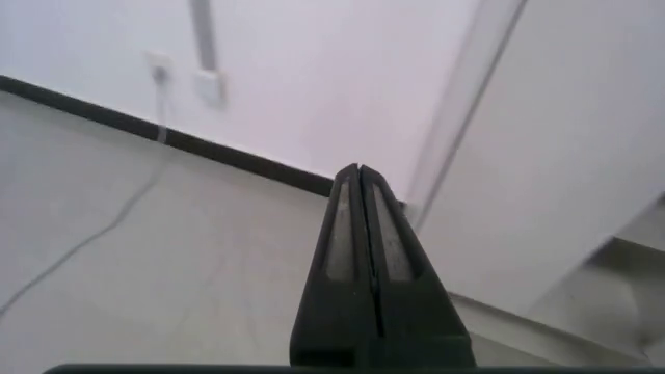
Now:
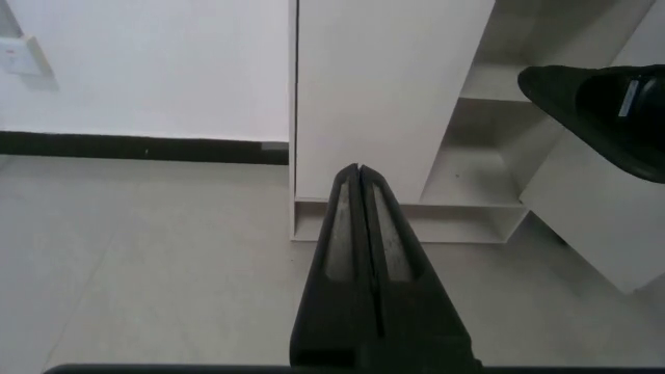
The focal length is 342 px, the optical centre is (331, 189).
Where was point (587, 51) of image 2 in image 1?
out of view
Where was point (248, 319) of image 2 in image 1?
out of view
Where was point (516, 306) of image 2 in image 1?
out of view
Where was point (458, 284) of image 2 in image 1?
out of view
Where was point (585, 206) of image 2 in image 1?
out of view
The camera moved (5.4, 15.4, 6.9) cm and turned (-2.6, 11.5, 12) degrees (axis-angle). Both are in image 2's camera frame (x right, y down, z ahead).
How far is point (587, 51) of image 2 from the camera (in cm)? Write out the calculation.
Match in image 1: out of view, so can't triangulate
Depth by eye: about 47.3 cm
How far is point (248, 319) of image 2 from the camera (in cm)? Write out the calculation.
Match in image 1: out of view, so can't triangulate
Depth by eye: about 53.2 cm
